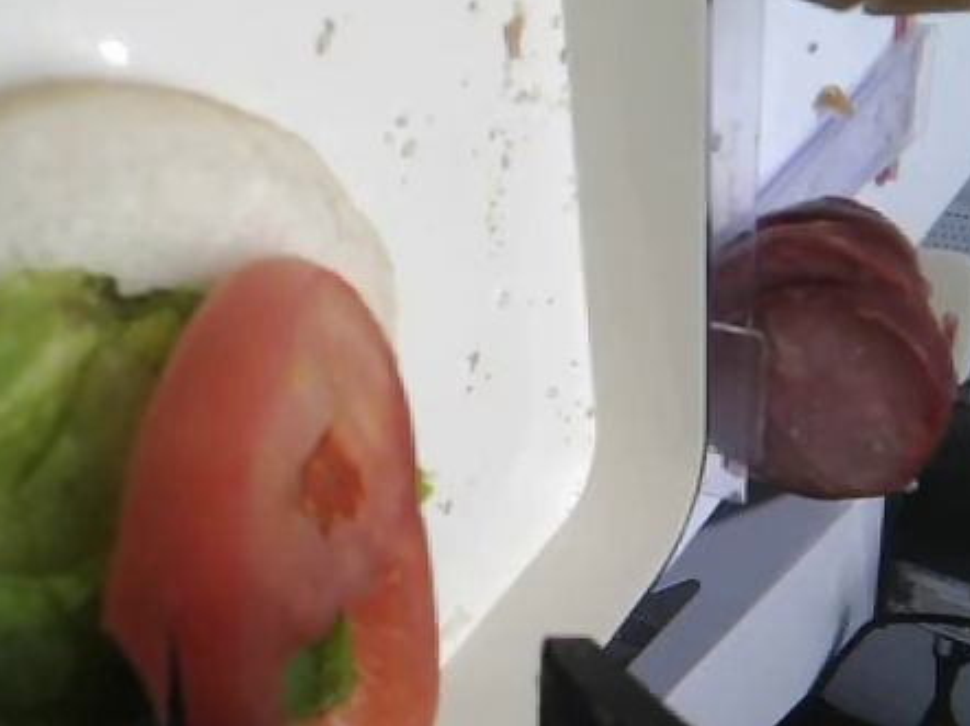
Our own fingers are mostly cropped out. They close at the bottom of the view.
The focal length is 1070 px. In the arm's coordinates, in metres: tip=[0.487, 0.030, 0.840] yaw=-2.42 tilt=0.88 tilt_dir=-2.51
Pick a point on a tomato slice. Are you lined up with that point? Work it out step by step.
Tomato slice: at (292, 628)
Spot straight below the gripper: (380, 715)
Offset right in the picture ≈ -0.012 m
Offset up in the picture ≈ 0.017 m
Picture right, in the arm's axes = (cos(yaw), sin(yaw)) = (cos(-2.42), sin(-2.42)) = (-0.751, -0.661)
Picture up, in the arm's axes = (-sin(yaw), cos(yaw)) = (0.661, -0.751)
Move = offset right × picture right + offset up × picture up = -0.012 × (-0.751, -0.661) + 0.017 × (0.661, -0.751) = (0.020, -0.005) m
Goal = tip + move = (0.487, 0.030) + (0.020, -0.005) = (0.507, 0.025) m
Length of the move = √(0.020² + (-0.005)²) = 0.021 m
Lined up (within 0.02 m)? 0.021 ≥ 0.02, so no
